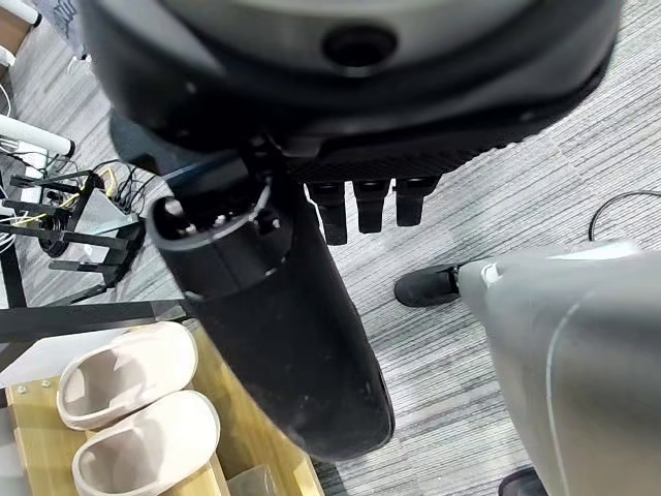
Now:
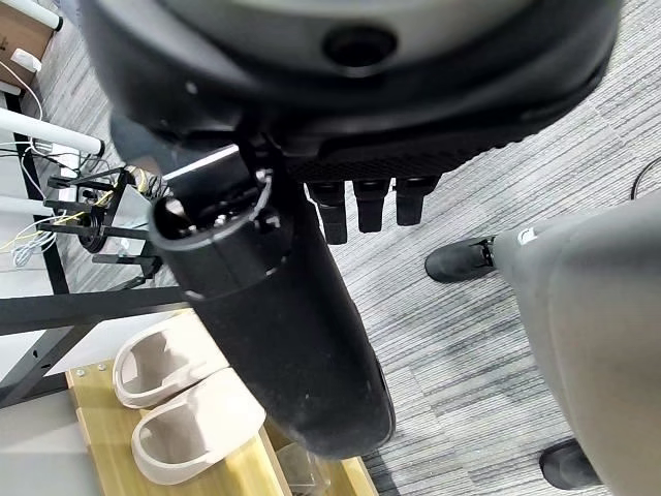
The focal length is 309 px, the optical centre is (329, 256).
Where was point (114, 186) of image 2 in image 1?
[80, 189]
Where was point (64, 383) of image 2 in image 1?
[4, 400]
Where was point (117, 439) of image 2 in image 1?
[57, 463]
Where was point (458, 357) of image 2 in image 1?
[422, 381]
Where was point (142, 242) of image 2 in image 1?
[105, 249]
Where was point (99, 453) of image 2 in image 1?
[36, 477]
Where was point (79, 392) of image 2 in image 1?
[18, 410]
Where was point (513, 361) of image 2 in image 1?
[476, 387]
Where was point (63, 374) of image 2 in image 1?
[3, 390]
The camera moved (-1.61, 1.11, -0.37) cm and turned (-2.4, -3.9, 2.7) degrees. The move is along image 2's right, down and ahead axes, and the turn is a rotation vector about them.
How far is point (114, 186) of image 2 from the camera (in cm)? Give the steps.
In image 1: (80, 189)
Lens distortion: small
Without the rotation = (80, 189) rotated by (2.4, 3.9, -2.7) degrees = (108, 190)
Parallax in x = 108 - 114 = -6 px, too small to triangulate
Depth ≈ 93.9 cm
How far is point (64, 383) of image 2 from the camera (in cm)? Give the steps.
In image 1: (4, 400)
Lens distortion: too large to triangulate
Depth ≈ 47.2 cm
